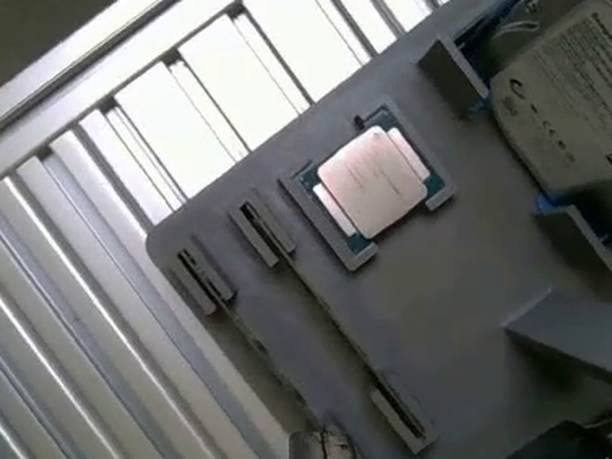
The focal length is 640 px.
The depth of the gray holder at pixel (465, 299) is 31.8 cm.
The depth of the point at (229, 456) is 31.8 cm.
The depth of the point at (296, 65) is 32.5 cm.
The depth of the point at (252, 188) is 29.5 cm.
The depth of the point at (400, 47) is 32.1 cm.
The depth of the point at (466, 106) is 30.5 cm.
